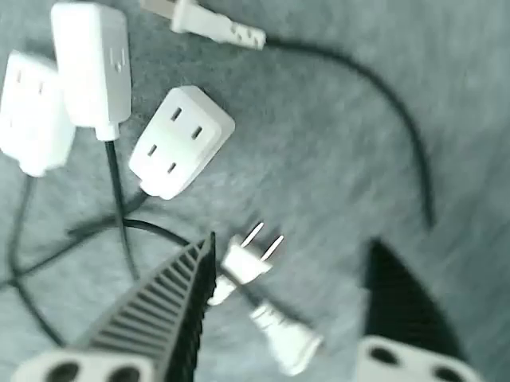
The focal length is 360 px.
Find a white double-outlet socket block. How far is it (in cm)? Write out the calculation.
Location: (179, 142)
Edges: (141, 187), (210, 100)
Size in pixels = √((210 − 141)² + (187 − 100)²) = 111 px
Real size ≈ 5.1 cm
Depth = focal length × real size ÷ size in pixels = 360 × 5.1 ÷ 111 = 16.5 cm
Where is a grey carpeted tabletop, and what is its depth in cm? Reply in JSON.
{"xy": [343, 159], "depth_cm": 15.8}
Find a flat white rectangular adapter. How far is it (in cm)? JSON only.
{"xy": [90, 64], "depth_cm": 14.8}
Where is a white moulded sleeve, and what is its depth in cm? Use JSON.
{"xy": [286, 343], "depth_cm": 19.1}
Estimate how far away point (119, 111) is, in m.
0.162
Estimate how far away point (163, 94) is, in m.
0.160
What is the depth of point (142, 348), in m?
0.078
